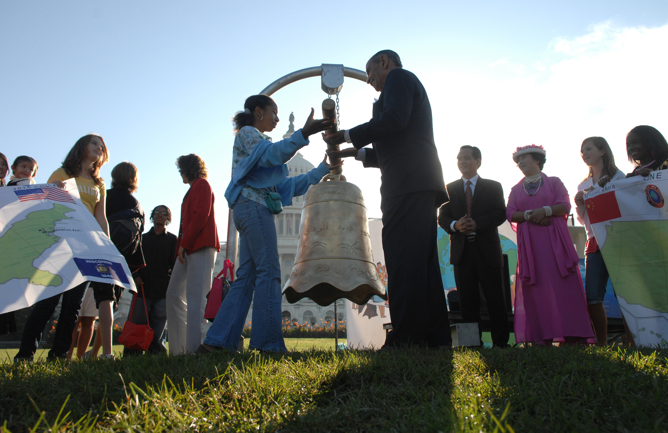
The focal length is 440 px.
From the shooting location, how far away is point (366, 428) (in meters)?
1.16

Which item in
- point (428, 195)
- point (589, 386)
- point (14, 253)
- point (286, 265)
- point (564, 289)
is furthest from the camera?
point (286, 265)

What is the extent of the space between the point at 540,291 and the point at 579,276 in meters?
0.35

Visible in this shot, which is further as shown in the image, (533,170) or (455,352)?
(533,170)

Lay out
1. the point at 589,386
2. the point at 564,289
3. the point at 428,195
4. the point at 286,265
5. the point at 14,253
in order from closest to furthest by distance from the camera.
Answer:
1. the point at 589,386
2. the point at 14,253
3. the point at 428,195
4. the point at 564,289
5. the point at 286,265

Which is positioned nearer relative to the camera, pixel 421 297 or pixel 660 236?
pixel 421 297

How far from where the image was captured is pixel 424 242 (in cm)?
294

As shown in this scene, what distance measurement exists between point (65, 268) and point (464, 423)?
7.22ft

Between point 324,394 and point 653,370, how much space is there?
119cm

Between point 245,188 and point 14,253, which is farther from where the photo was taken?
point 245,188

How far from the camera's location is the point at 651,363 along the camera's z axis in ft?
5.70

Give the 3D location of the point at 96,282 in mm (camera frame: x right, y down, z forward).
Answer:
(-2055, 575, 3781)

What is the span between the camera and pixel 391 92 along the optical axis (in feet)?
9.91

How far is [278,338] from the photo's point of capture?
296 centimetres

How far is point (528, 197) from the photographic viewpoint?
13.8 feet

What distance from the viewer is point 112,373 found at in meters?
1.74

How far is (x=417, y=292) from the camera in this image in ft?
9.30

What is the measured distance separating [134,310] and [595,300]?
4.85m

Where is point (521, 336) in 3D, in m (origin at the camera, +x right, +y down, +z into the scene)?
(1.74, 1.11, 4.06)

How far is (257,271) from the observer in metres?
3.07

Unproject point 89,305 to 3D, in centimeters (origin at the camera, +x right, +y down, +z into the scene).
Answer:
(-237, 86, 424)

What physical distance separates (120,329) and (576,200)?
54.0 ft

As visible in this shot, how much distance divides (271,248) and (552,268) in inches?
99.2
